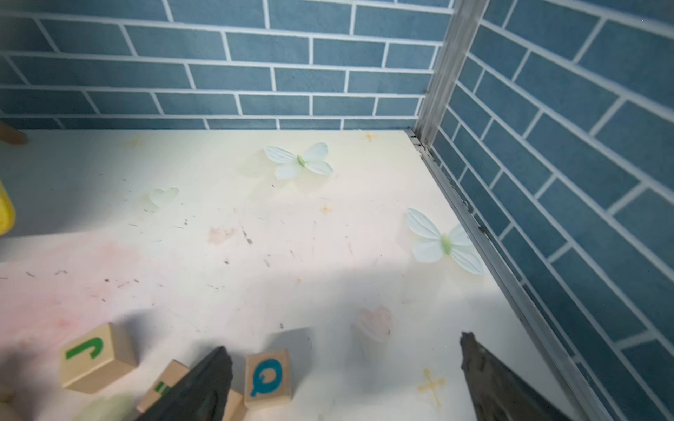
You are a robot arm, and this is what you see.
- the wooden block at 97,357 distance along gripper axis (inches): 1.7
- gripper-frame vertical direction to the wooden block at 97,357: down
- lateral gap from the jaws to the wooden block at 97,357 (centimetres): 17.1 to the left
